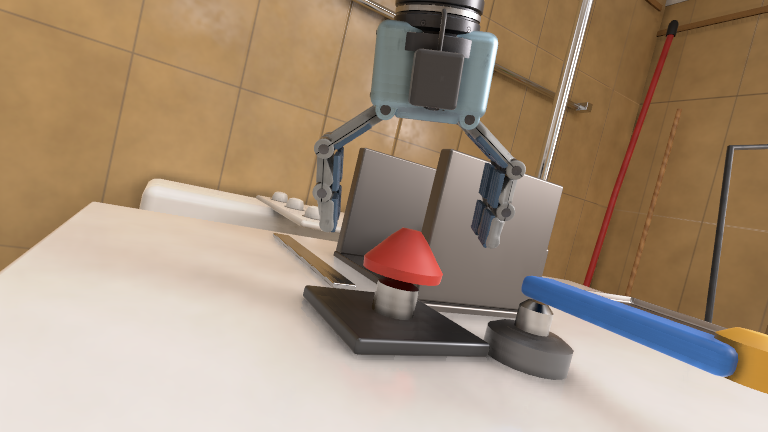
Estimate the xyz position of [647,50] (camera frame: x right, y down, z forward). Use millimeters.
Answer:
(1449, -910, 2247)

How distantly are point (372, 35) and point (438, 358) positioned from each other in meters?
1.425

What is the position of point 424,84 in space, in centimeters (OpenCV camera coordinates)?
(2.7, -8.6, 26.9)

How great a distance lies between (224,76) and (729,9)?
2361 mm

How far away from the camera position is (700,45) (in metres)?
2.070

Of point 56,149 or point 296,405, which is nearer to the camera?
point 296,405

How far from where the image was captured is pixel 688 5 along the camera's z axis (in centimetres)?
215.7

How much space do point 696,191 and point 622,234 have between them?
0.400 metres

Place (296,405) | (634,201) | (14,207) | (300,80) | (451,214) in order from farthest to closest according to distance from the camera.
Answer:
(634,201), (300,80), (14,207), (451,214), (296,405)

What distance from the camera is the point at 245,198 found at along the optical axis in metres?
1.275

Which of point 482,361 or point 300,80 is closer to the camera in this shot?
point 482,361

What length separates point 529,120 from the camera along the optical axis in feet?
6.302

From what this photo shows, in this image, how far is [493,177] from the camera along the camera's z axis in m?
0.328

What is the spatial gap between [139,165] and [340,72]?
722 millimetres

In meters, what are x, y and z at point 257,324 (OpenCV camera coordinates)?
(-0.087, 0.075, 0.281)

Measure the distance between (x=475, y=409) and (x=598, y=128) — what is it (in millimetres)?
2279

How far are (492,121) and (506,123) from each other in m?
0.084

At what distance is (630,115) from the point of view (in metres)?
2.264

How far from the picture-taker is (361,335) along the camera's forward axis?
27.3 cm

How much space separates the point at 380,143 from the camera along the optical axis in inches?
62.19

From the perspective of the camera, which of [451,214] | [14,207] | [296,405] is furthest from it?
[14,207]

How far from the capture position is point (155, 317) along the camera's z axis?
25.3 centimetres

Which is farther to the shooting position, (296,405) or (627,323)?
(627,323)
